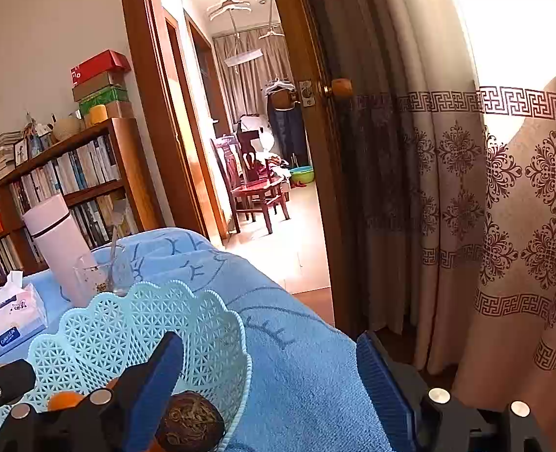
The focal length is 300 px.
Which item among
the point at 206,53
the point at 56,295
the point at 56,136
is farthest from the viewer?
the point at 206,53

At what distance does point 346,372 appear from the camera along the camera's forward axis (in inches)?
6.61

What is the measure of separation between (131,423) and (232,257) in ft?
1.022

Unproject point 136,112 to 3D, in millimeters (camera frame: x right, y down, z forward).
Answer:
(-650, -547, 1230)

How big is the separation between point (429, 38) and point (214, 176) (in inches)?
84.50

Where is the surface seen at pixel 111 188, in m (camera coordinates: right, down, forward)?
(-0.698, -0.174, 1.128)

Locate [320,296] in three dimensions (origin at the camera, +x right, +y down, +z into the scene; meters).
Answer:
(0.242, 0.396, 1.674)

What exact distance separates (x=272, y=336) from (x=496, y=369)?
0.649 m

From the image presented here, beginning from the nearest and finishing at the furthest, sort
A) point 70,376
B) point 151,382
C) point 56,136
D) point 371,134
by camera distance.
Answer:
1. point 151,382
2. point 70,376
3. point 371,134
4. point 56,136

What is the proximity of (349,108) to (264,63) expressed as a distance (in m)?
4.360

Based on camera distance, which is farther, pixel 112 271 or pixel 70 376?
pixel 112 271

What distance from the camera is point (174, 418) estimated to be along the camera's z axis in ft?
0.414

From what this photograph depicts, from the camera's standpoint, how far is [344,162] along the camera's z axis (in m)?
0.955

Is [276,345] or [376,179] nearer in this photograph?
[276,345]

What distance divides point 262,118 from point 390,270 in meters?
4.294

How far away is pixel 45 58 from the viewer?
103.0 cm

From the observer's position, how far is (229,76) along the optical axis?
4578 millimetres

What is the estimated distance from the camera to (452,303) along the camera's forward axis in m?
0.740

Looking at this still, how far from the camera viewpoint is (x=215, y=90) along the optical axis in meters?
4.126

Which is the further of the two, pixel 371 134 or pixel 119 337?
pixel 371 134

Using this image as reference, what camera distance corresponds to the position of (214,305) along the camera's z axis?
0.708 ft

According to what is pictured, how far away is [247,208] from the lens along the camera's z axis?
118.78 inches

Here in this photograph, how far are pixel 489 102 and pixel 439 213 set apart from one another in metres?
0.361
